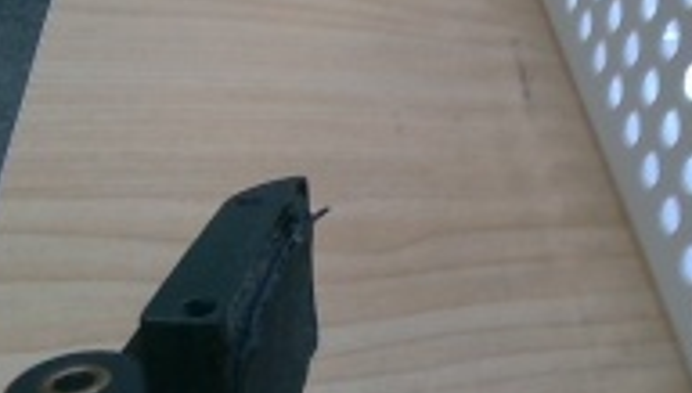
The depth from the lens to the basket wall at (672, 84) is 0.183 m.
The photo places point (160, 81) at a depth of 0.239 m.
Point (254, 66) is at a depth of 0.246 m.
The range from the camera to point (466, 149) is 0.230 m.
